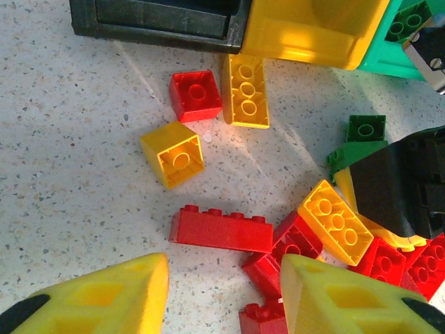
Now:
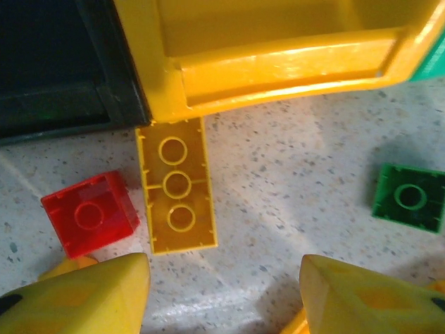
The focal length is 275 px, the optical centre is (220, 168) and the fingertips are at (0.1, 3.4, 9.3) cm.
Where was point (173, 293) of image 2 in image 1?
[229, 172]
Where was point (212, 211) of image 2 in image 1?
[266, 107]
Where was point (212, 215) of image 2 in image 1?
[266, 109]
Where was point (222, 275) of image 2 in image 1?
[261, 166]
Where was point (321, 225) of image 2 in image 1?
[318, 149]
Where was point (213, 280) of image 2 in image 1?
[255, 168]
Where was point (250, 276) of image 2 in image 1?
[278, 171]
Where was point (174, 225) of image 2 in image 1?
[244, 111]
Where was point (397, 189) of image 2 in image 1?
[358, 128]
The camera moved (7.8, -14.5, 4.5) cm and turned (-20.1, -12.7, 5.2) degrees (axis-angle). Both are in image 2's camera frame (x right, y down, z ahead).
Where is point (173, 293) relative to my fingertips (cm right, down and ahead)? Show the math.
Match in image 1: (229, 172)
Lens distortion: small
With the camera's turn undone = (229, 172) rotated by (20.1, 12.7, -5.2) degrees = (290, 66)
Parallax in y = 66 − 293 = -227 px
Pixels from centre = 66 − 168 = -102 px
Depth = (focal length × move down − pixels from centre × move ahead) / parallax = (275 × (-14.5) − (-102) × 4.5) / (-227) = (-3987.5 − (-459)) / (-227) = -3528.5 / (-227) = 15.5 cm
Right of the camera = (x − centre x) × depth / focal length = (173 − 220) × 15.5 / 275 = -2.6 cm
Down from the camera = (y − centre y) × depth / focal length = (293 − 168) × 15.5 / 275 = 7.0 cm
From the fingertips = (right, down, depth) − fingertips = (-2.6, 7.0, 15.5) − (0.1, 3.4, 9.3) = (-2.7, 3.6, 6.2) cm
Between the fingers? no
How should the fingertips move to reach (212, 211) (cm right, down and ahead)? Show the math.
Match in image 1: (266, 107)
Lens distortion: small
With the camera's turn undone = (266, 107) rotated by (20.1, 12.7, -5.2) degrees = (334, -26)
Parallax in y = -26 − 211 = -237 px
Pixels from centre = -26 − 168 = -194 px
Depth = (focal length × move down − pixels from centre × move ahead) / parallax = (275 × (-14.5) − (-194) × 4.5) / (-237) = (-3987.5 − (-873)) / (-237) = -3114.5 / (-237) = 13.1 cm
Right of the camera = (x − centre x) × depth / focal length = (212 − 220) × 13.1 / 275 = -0.4 cm
Down from the camera = (y − centre y) × depth / focal length = (211 − 168) × 13.1 / 275 = 2.0 cm
From the fingertips = (right, down, depth) − fingertips = (-0.4, 2.0, 13.1) − (0.1, 3.4, 9.3) = (-0.5, -1.4, 3.8) cm
Between the fingers? no
